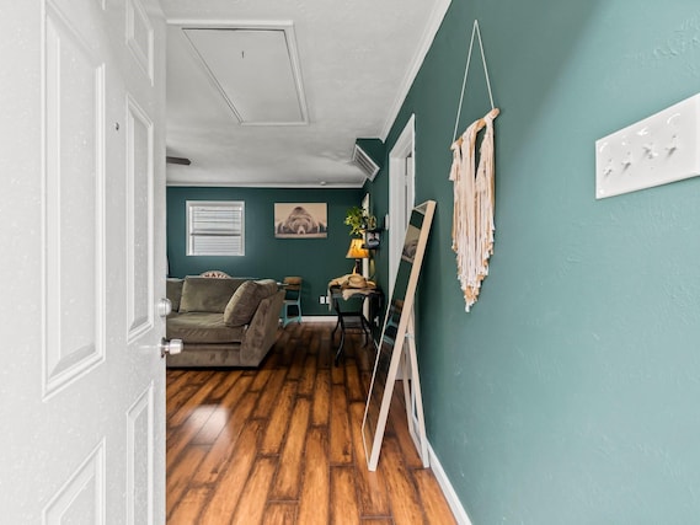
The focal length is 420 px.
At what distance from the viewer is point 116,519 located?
883mm

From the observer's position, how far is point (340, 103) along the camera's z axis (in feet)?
10.7

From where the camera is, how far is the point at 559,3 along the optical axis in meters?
1.00

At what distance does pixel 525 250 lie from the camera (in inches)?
46.6

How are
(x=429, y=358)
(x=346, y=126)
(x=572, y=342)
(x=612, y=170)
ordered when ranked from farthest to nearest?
(x=346, y=126) → (x=429, y=358) → (x=572, y=342) → (x=612, y=170)

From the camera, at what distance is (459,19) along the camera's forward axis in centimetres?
174

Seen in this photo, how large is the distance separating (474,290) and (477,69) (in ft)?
2.68

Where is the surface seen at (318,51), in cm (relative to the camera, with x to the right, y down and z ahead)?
(-19, -123, 242)

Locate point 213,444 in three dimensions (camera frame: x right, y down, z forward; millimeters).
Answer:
(-793, 1057, 2417)

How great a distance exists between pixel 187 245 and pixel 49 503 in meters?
6.90

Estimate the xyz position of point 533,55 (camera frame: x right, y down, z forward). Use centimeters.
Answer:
(49, -55, 113)

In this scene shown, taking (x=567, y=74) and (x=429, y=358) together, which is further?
(x=429, y=358)

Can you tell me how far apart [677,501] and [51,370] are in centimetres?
101

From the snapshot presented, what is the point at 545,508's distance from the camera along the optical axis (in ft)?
3.57

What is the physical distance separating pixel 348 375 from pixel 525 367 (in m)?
2.83

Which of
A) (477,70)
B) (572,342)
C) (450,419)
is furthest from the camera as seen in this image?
(450,419)

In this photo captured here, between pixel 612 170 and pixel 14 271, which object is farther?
pixel 612 170

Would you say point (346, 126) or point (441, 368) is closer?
point (441, 368)

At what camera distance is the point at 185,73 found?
2760 millimetres

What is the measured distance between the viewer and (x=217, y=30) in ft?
7.19

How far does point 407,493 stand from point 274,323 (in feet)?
9.46

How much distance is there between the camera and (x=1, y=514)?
520 millimetres

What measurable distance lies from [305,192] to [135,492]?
6383 millimetres
